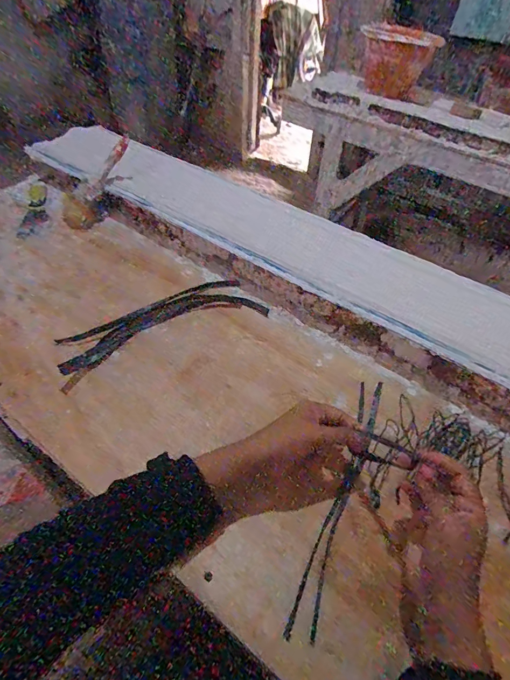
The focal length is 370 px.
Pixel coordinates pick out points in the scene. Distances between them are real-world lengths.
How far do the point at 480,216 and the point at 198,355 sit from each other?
1094 mm

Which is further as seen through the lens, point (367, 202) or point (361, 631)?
point (367, 202)

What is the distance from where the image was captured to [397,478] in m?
0.422

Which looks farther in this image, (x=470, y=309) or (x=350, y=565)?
(x=470, y=309)

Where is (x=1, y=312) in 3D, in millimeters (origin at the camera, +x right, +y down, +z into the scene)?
(-349, -39, 508)

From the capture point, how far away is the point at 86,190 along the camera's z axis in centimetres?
68.3

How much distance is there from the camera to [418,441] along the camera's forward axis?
0.452 meters

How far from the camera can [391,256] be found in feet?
2.118

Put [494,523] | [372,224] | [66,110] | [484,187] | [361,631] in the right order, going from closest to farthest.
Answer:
[361,631] → [494,523] → [66,110] → [484,187] → [372,224]

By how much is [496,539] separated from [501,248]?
1021 millimetres

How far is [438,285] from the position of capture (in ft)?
1.996

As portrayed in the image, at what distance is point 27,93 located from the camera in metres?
0.641

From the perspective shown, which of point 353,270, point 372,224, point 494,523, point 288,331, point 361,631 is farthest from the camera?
point 372,224

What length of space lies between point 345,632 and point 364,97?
1394mm

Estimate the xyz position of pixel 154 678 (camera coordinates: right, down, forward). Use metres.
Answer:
(-0.083, 0.281, 0.307)

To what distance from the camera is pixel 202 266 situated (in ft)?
2.073

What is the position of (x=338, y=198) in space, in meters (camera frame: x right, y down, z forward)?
(0.320, -0.541, 1.414)

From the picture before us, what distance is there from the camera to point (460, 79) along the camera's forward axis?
1138 millimetres

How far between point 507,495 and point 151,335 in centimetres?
48.2

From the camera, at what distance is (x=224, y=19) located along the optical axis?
183.7 centimetres

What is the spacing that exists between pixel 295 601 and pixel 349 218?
1.319 m

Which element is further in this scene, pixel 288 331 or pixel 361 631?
pixel 288 331

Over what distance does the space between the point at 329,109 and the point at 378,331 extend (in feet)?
3.568
